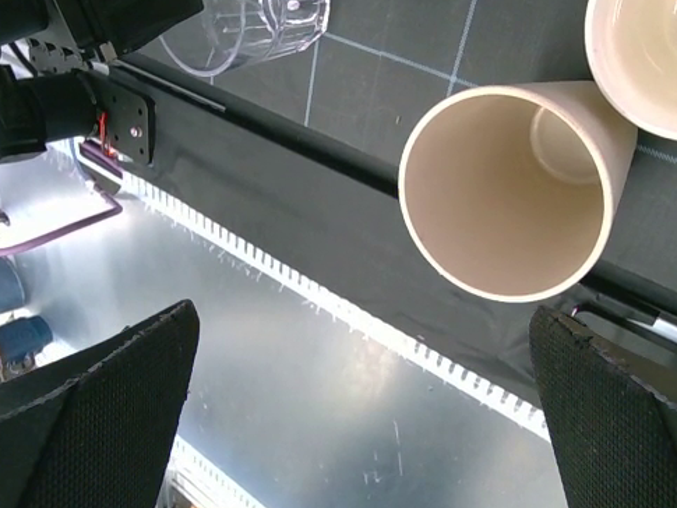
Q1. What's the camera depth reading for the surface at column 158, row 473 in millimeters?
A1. Approx. 123 millimetres.

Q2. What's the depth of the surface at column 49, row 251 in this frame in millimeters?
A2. Approx. 776 millimetres.

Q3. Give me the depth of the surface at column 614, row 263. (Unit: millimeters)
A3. Approx. 316 millimetres.

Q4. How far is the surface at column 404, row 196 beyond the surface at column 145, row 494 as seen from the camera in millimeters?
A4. Approx. 117 millimetres.

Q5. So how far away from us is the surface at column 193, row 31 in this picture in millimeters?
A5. Approx. 363 millimetres.

